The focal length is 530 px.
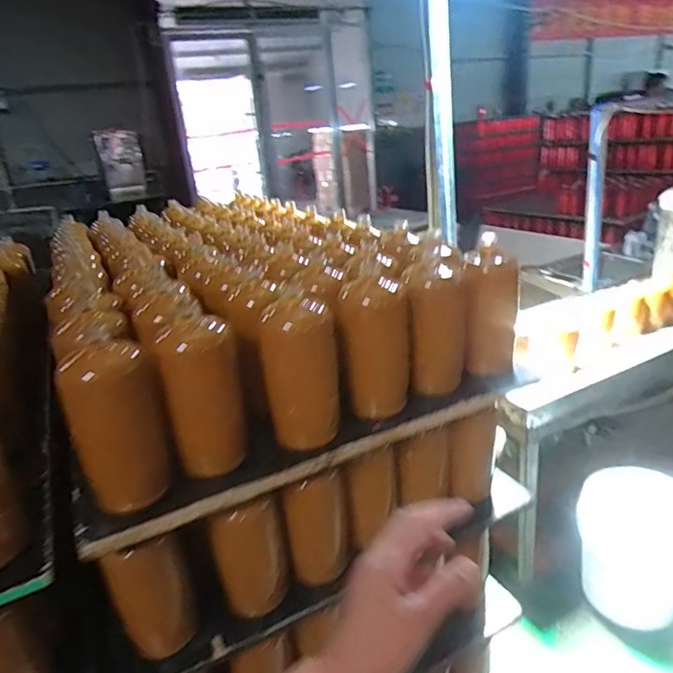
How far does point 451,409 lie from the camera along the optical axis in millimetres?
671

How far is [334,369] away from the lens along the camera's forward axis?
1.950ft

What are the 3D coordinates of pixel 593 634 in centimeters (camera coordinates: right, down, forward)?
(74.1, 86.0, 152.2)

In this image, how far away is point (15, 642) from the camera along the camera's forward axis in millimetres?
543

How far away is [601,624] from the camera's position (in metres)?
1.53

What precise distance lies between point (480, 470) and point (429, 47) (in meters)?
1.01

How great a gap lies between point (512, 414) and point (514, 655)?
653 millimetres

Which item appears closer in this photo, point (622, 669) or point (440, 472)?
point (440, 472)

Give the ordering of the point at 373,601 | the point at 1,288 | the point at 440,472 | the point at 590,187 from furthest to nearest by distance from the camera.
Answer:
the point at 590,187 → the point at 1,288 → the point at 440,472 → the point at 373,601

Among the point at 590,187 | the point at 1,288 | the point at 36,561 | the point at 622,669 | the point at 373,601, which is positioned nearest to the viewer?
the point at 373,601

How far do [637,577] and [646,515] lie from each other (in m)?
0.18

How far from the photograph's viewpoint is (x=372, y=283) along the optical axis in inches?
24.48

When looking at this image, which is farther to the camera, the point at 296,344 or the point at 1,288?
the point at 1,288

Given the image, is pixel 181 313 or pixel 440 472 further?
pixel 440 472

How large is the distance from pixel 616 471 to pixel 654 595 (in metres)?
0.35

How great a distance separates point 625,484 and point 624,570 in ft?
0.80

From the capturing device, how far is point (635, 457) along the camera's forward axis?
2.28 m

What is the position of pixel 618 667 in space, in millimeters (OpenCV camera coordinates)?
(777, 911, 1452)

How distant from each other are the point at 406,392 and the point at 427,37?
3.189 feet

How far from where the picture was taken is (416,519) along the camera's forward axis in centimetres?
40.3

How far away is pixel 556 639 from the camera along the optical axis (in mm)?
1523

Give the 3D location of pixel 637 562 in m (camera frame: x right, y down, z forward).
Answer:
(0.874, 0.658, 1.535)

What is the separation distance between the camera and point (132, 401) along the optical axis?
517mm
